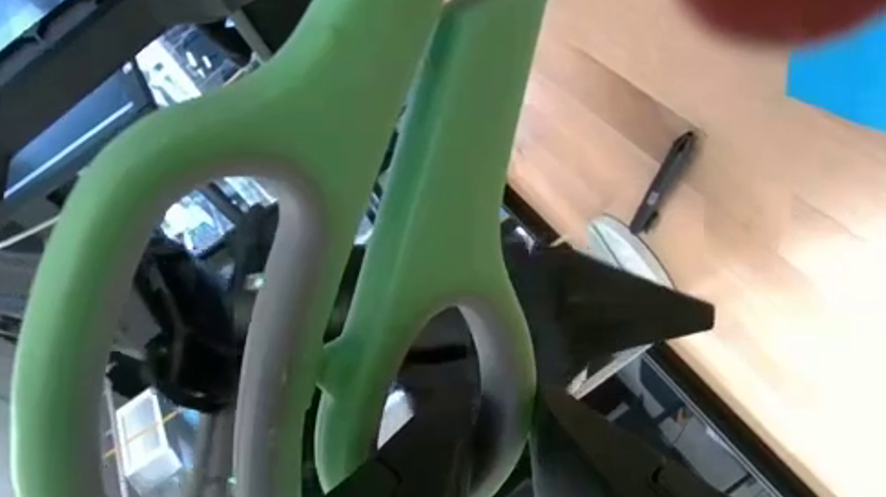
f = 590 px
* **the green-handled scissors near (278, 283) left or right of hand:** Left
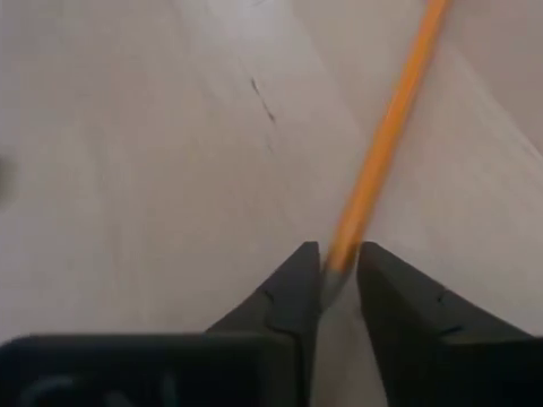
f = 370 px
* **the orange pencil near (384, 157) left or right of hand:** Right
